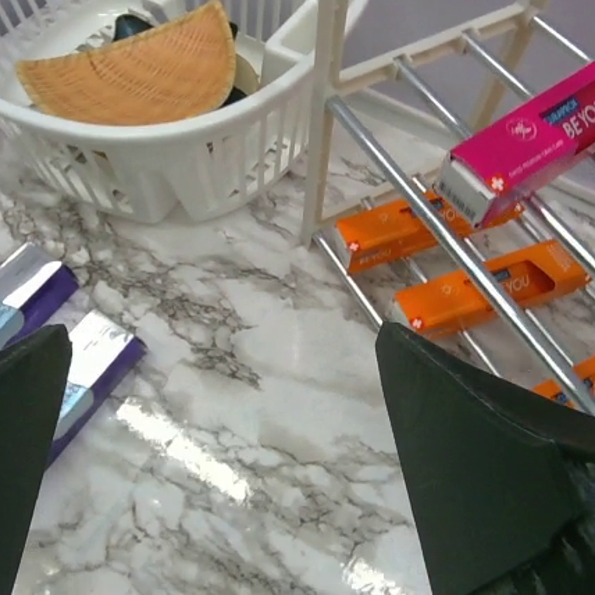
Question: Pushing it away from the image centre, which direction does the orange carton at pixel [537, 274] go: right or left?
Answer: right

Question: In photo terms, if a rope tied to the orange carton at pixel [537, 274] is pulled leftwards, does the orange carton at pixel [537, 274] move away from the centre or toward the centre?
Answer: toward the centre

